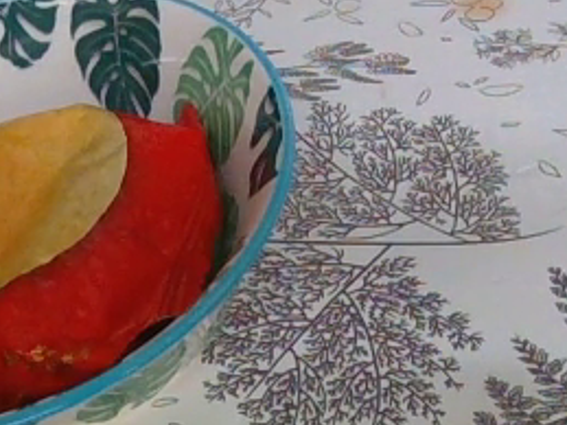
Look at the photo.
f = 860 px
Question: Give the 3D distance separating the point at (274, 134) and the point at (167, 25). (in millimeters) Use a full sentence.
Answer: The direct distance between the point at (274, 134) and the point at (167, 25) works out to 50 millimeters.

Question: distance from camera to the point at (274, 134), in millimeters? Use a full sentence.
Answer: Measured from the camera, the point at (274, 134) is 163 millimeters away.

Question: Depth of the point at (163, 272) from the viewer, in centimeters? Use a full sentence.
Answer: The point at (163, 272) lies at roughly 16.2 centimeters from the camera.

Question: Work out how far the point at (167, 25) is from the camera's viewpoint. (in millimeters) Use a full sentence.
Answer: The point at (167, 25) has a depth from the camera of 196 millimeters.

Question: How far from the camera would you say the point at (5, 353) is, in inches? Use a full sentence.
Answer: From the viewpoint of this photo, the point at (5, 353) is 5.8 inches away.

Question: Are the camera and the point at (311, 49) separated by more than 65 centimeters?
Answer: no

